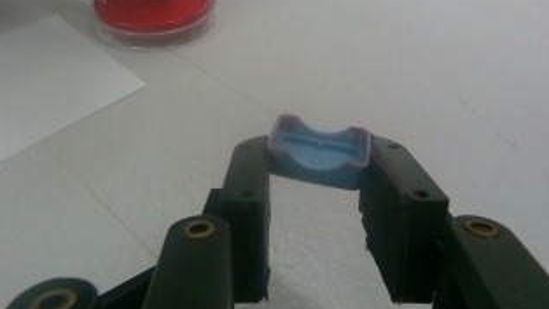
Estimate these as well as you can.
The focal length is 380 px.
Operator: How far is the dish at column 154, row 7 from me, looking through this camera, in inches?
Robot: about 9.7 in
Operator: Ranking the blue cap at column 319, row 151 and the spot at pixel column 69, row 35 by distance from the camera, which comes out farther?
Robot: the spot at pixel column 69, row 35
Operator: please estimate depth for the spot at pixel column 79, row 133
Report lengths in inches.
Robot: about 7.4 in
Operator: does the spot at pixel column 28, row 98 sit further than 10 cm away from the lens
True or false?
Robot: true
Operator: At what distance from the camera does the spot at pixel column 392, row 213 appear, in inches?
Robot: about 2.9 in
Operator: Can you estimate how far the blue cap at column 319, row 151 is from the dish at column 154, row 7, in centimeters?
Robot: about 20.7 cm
